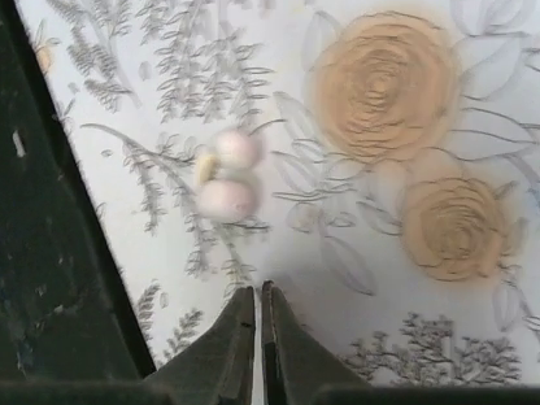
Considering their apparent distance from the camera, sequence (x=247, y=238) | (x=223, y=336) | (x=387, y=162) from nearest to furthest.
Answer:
(x=223, y=336), (x=387, y=162), (x=247, y=238)

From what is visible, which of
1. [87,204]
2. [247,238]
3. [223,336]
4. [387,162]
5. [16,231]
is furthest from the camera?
[16,231]

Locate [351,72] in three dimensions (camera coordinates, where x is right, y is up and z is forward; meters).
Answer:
(0.022, 0.035, 0.141)

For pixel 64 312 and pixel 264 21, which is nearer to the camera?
pixel 264 21

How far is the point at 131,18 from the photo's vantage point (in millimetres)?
179

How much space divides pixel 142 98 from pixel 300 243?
7.7 cm

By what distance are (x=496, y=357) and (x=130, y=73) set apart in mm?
146

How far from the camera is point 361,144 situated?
141 mm

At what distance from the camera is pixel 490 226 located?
125 mm

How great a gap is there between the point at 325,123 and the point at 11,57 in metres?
0.15

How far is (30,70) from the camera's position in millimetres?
216

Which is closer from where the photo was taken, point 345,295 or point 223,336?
point 223,336

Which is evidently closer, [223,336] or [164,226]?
[223,336]

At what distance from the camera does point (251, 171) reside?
0.16 m

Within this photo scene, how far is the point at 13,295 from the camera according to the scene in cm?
22.4

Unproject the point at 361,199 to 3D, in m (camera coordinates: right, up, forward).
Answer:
(0.025, 0.001, 0.141)

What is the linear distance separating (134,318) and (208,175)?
2.66 inches

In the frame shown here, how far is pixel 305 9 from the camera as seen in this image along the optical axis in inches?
5.79

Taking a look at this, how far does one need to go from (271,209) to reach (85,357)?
0.360 feet

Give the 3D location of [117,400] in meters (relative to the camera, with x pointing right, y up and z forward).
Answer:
(-0.012, -0.016, 0.040)

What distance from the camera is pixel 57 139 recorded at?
0.21 m

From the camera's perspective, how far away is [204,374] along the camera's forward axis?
8.5cm

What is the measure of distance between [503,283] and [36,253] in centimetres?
18.3
